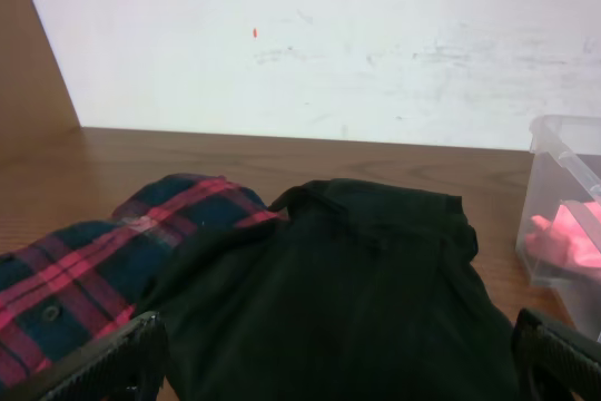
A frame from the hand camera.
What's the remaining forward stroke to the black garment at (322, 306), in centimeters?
around 12.9 cm
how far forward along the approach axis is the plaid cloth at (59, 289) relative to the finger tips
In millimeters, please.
around 130 mm
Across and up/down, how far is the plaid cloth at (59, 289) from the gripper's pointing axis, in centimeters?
left: 19.4 cm, down: 9.6 cm
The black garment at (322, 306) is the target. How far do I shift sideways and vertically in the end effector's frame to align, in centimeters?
left: 0.7 cm, down: 11.0 cm
